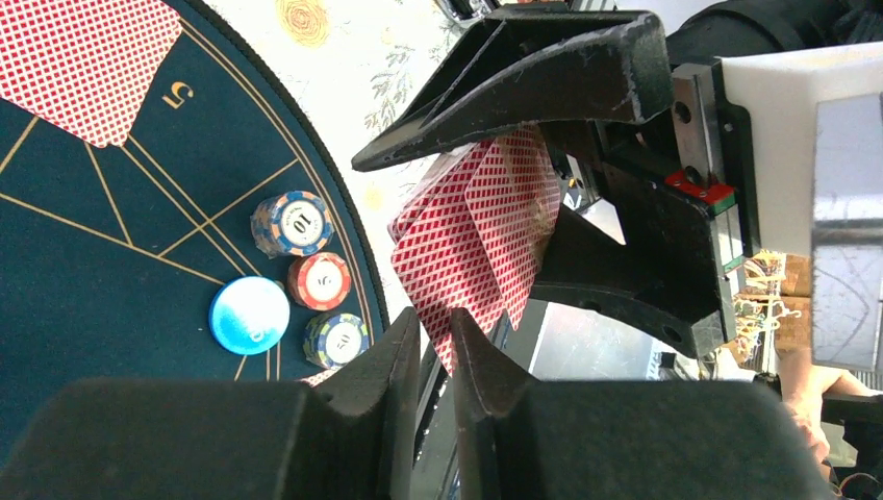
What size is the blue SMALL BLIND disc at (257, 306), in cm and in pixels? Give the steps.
True span ≈ 4.8 cm
Edge pixels: (221, 344), (278, 286)
Span in pixels = √((278 − 221)² + (344 − 286)²) = 81 px
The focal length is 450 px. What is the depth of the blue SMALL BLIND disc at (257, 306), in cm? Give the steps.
Depth = focal length × true span / span in pixels = 450 × 4.8 / 81 = 26.7 cm
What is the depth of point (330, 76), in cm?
33.7
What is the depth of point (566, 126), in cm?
17.2
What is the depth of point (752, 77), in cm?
10.3
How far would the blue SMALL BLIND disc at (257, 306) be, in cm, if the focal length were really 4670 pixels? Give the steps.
Depth = focal length × true span / span in pixels = 4670 × 4.8 / 81 = 276.7 cm
